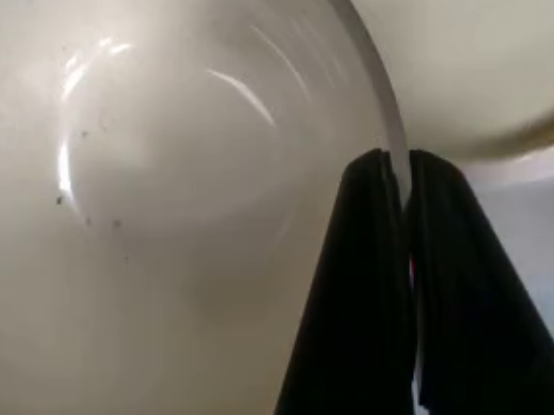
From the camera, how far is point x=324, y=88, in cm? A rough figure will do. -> Depth: 16cm.
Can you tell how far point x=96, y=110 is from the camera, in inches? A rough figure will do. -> 8in.
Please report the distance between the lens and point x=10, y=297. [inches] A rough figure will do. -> 7in or so.
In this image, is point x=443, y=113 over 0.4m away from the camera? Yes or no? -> No.
